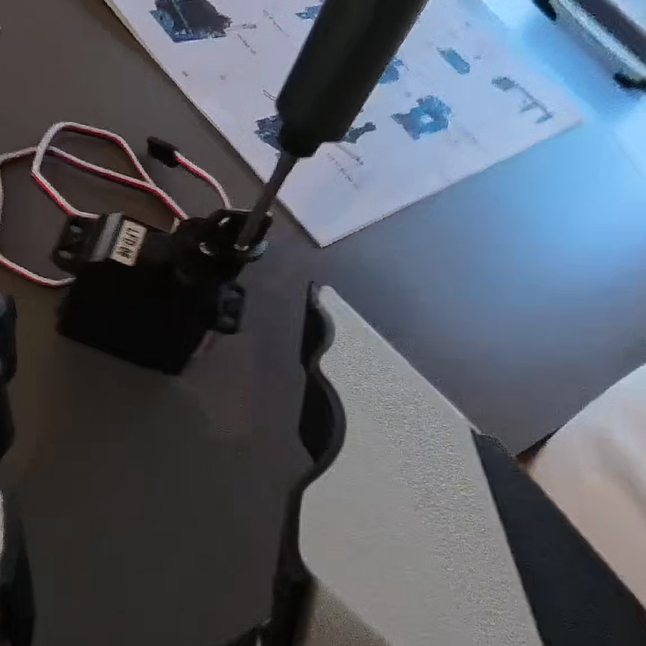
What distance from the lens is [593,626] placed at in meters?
0.074

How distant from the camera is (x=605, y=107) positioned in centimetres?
162.9

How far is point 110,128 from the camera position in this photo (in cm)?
24.0

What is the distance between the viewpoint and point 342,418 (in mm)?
97

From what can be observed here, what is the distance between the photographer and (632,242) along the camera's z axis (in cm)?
40.5

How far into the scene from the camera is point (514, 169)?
385 millimetres

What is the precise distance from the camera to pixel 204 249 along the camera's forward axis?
15.4cm

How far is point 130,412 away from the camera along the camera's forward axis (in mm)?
177
